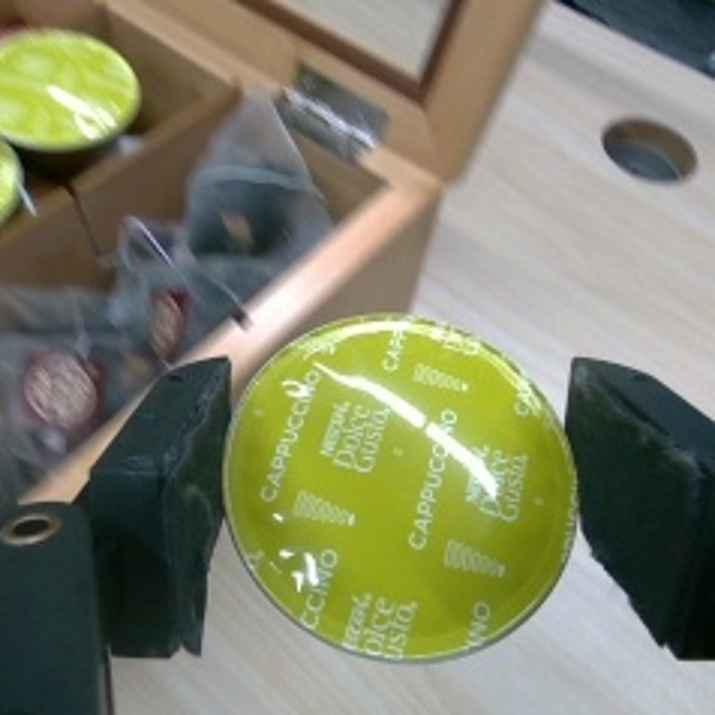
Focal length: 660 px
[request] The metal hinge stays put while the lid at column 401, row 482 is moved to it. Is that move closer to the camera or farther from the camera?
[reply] farther
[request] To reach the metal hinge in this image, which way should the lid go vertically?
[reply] up
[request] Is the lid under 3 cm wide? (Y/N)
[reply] N
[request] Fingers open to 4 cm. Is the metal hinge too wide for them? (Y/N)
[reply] N
